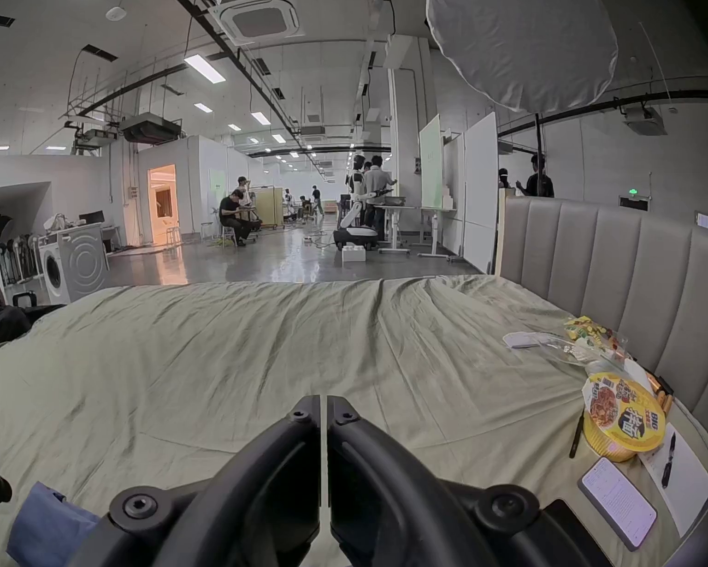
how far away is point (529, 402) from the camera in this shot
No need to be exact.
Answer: 0.36 m or so.
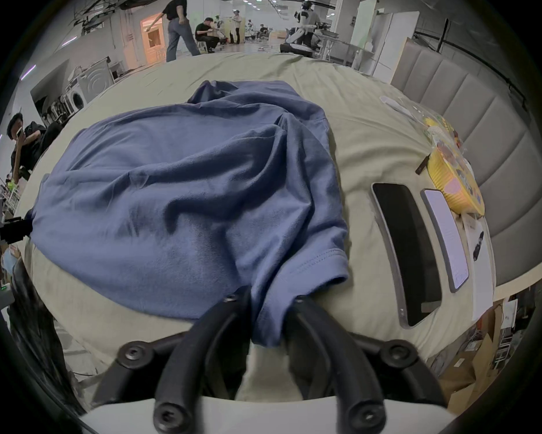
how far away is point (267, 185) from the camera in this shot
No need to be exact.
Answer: 0.15 m or so.
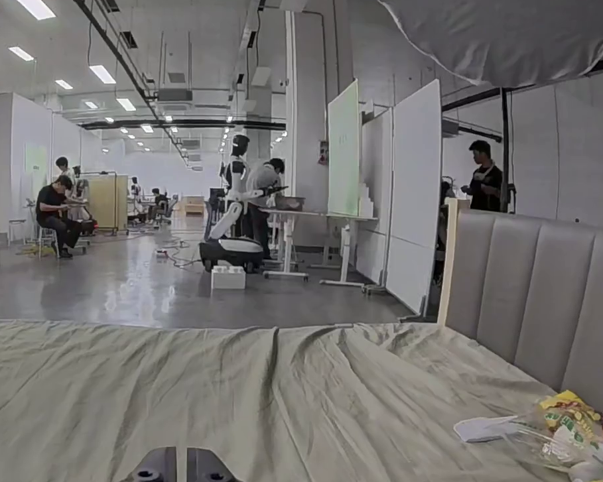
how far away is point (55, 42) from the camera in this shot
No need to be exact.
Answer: 5.63 m or so.
